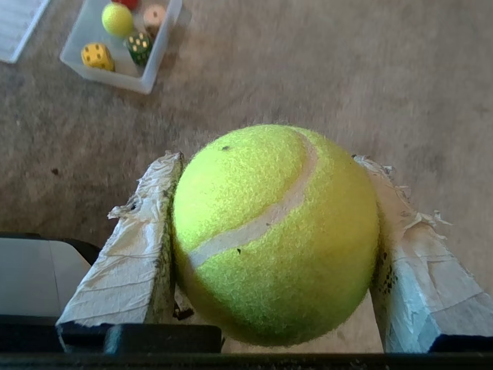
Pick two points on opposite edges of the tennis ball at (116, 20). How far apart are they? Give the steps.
Actual size: about 6.6 cm
Opposite edges: (102, 20), (132, 20)
Size in the image = 132 - 102 = 30 px
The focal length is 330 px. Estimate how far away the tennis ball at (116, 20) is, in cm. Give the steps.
Distance = focal length * actual size / size in the image = 330 * 6.6 / 30 = 72.6 cm
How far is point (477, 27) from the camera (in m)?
0.78
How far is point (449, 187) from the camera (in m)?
0.70
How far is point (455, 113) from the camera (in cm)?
73.1
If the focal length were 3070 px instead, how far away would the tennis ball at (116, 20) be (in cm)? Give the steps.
Distance = focal length * actual size / size in the image = 3070 * 6.6 / 30 = 675.4 cm
